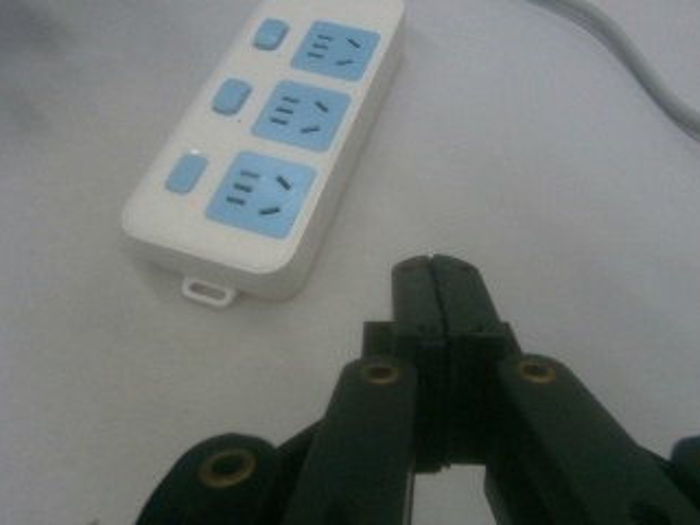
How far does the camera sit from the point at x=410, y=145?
0.231 m
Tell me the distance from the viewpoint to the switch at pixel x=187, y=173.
0.194 m
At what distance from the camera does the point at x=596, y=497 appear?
0.046 m
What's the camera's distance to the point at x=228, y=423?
0.179 m
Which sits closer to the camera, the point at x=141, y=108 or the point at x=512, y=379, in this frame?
the point at x=512, y=379
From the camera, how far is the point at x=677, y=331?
0.184 m
